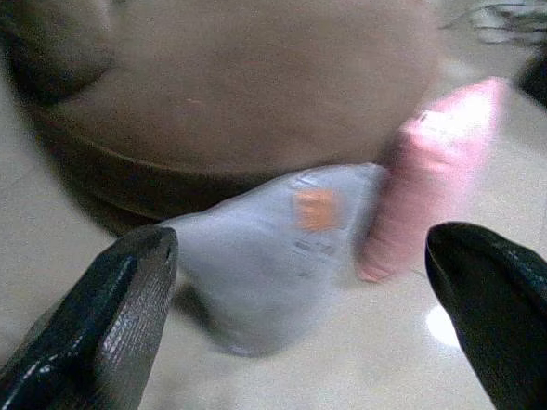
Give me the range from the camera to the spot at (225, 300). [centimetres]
48.4 centimetres
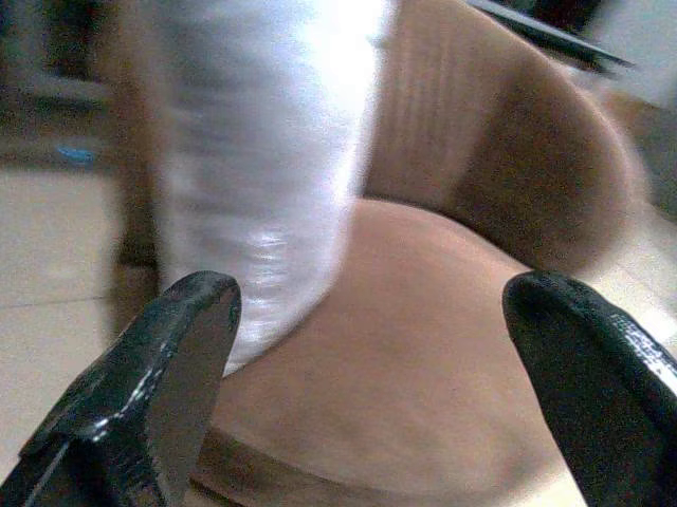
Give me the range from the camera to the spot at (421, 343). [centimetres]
50.8 centimetres
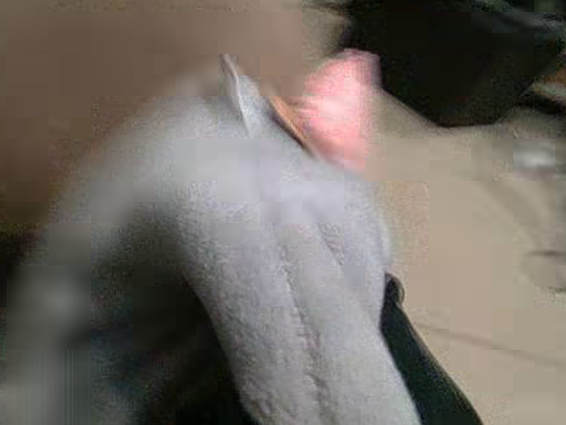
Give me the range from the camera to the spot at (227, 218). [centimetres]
6.5 centimetres
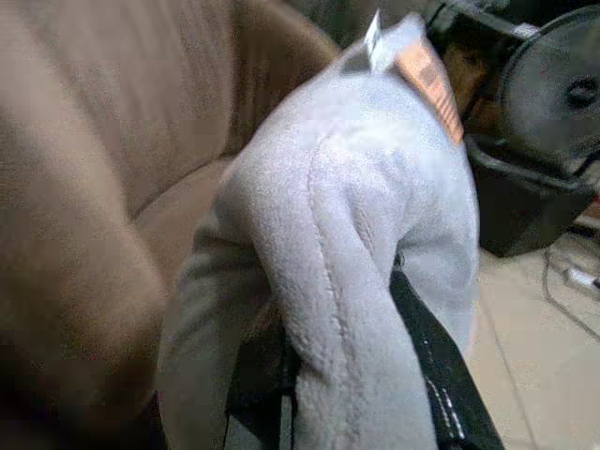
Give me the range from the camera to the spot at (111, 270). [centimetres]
31.9 centimetres
